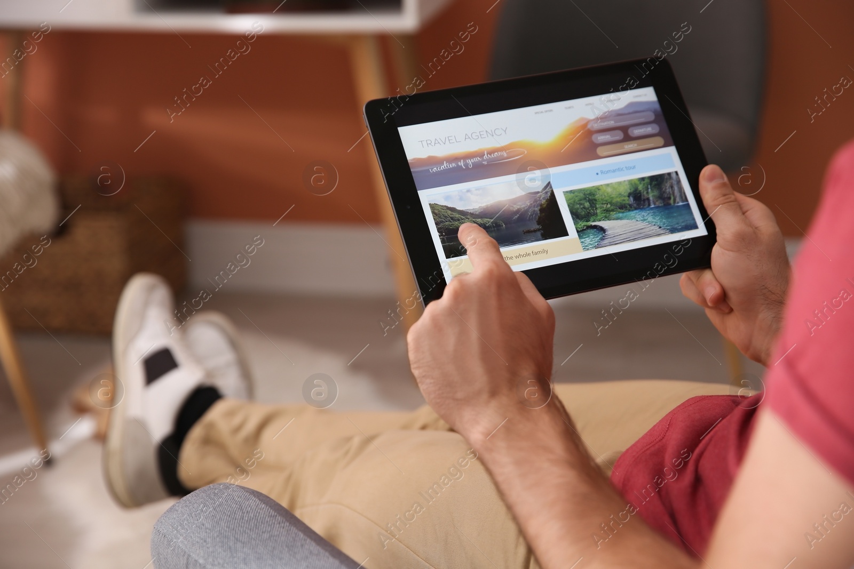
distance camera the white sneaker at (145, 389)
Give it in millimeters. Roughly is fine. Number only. 1199
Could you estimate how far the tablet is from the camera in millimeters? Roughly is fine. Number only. 898
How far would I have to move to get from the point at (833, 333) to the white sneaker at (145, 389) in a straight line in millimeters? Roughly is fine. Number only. 792
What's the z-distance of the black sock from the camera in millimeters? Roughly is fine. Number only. 1166
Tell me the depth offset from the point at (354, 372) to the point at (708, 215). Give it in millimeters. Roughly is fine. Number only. -726
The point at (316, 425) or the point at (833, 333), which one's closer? point at (833, 333)
